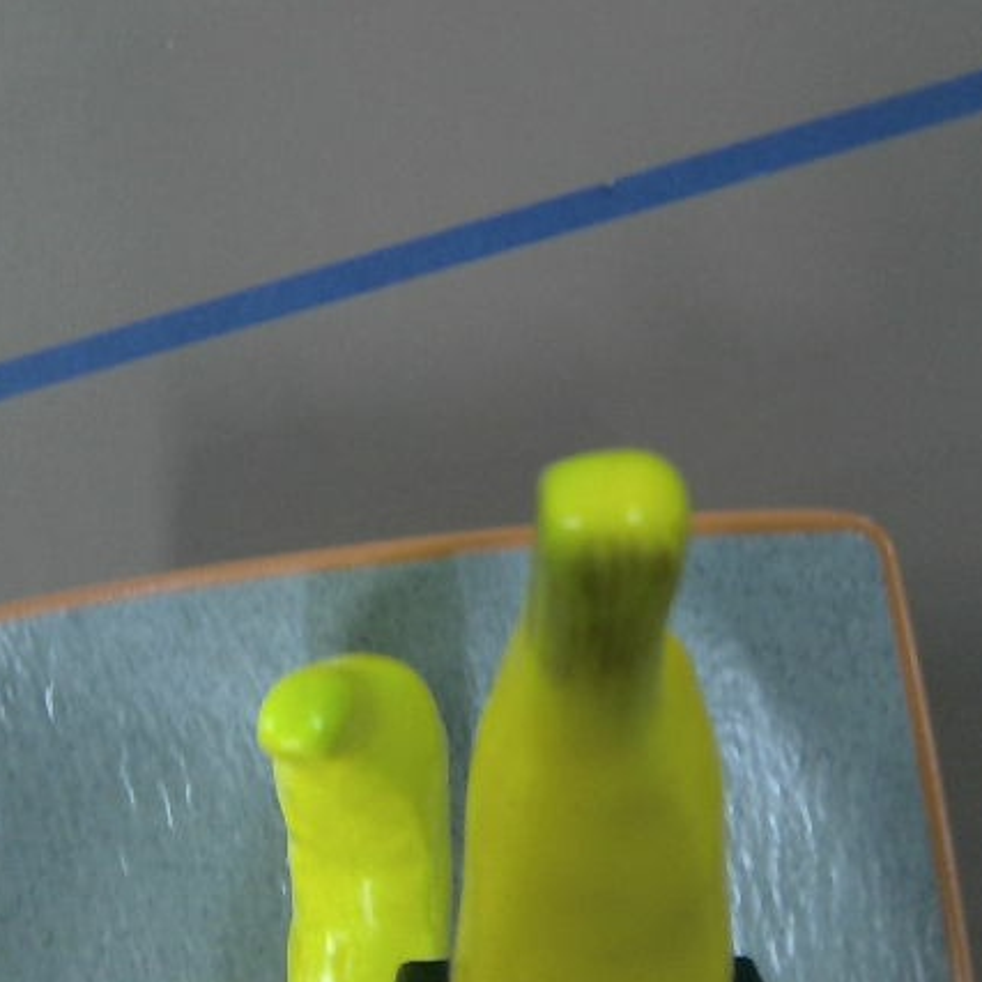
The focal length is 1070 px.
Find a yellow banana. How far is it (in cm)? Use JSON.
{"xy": [350, 732], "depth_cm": 17.0}
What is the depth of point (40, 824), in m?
0.229
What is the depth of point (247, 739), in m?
0.228
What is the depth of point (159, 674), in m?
0.225
